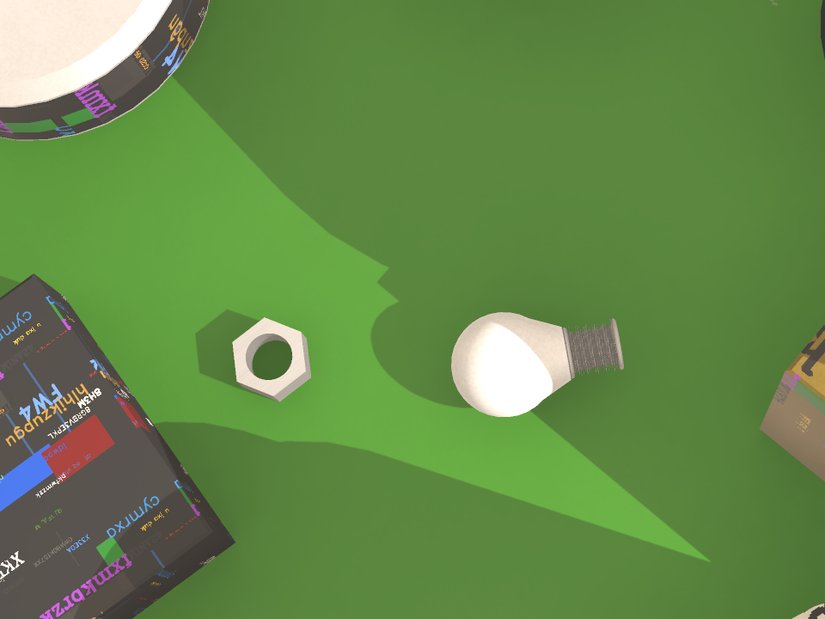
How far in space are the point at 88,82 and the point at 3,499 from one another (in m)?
0.10

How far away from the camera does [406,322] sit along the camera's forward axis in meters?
0.46

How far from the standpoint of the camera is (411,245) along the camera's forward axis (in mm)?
468

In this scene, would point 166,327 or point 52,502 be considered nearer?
point 52,502

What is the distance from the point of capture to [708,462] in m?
0.45

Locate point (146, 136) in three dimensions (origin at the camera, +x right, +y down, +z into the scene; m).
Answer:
(-0.064, -0.042, 0.480)

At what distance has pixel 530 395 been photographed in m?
0.44

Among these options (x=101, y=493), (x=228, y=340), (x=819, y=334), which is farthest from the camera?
(x=228, y=340)

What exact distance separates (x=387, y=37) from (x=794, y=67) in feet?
0.32

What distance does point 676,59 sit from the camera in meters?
0.47

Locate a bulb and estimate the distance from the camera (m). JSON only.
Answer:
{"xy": [525, 360], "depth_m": 0.437}

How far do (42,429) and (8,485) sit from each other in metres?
0.01

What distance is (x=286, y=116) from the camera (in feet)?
1.57

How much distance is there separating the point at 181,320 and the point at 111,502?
0.05 metres

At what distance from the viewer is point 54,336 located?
444 millimetres

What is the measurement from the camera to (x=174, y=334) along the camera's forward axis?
0.47 meters

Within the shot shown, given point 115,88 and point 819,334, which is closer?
point 819,334

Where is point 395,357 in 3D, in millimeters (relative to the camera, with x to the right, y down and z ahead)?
(-4, 11, 463)
